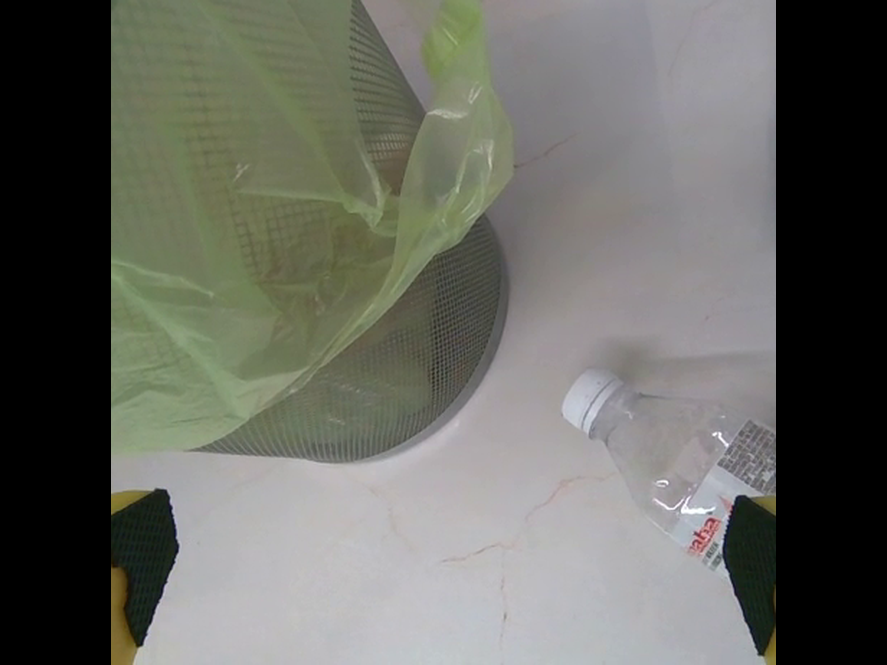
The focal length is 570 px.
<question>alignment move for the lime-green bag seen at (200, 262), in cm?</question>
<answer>6.2 centimetres left; 2.2 centimetres up</answer>
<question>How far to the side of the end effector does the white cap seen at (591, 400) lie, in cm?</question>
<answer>6.8 centimetres right</answer>
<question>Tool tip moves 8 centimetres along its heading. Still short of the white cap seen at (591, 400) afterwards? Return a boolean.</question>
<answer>True</answer>
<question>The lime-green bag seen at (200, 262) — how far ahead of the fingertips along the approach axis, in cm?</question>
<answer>6.1 centimetres</answer>
